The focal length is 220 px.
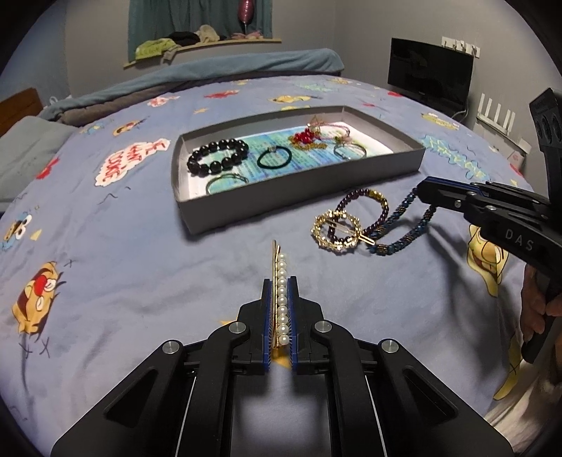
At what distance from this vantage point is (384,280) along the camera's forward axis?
0.14 metres

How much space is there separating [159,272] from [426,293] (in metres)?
0.20

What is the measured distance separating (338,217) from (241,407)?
15.6cm

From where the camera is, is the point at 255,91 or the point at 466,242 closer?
the point at 466,242

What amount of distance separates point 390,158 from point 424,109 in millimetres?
652

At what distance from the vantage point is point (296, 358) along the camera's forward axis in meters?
0.07

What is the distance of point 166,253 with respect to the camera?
162mm

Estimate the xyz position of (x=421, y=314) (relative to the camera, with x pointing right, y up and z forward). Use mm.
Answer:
(96, -56, 117)

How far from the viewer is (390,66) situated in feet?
3.90

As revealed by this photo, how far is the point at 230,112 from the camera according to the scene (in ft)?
1.44

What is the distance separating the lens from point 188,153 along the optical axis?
291 millimetres

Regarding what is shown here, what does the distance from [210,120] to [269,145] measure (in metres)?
0.21

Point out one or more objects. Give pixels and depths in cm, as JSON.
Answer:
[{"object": "hair clip", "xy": [281, 281], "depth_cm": 12.2}, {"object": "bed", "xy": [123, 266], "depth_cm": 15.0}, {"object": "brooch", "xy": [335, 229], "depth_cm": 17.2}, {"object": "tray", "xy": [281, 196], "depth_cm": 18.5}]

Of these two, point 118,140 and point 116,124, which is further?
point 116,124

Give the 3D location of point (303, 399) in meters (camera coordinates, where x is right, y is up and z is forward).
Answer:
(0.012, -0.090, 0.091)

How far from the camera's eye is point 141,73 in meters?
1.33

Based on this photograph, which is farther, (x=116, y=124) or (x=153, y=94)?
(x=153, y=94)

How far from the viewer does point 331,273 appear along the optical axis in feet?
0.48
